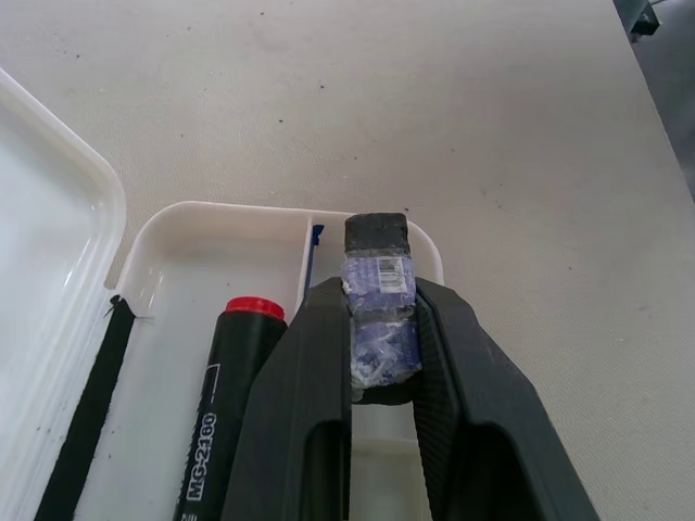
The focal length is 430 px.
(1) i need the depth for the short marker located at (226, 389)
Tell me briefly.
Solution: From the lens, the short marker located at (226, 389) is about 10.4 cm away.
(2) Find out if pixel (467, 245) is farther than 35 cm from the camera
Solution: No.
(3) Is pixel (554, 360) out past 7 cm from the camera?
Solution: Yes.
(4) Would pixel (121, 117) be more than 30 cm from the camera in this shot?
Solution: No.
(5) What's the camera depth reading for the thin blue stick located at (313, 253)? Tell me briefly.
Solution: In camera coordinates, the thin blue stick located at (313, 253) has a depth of 13.6 cm.
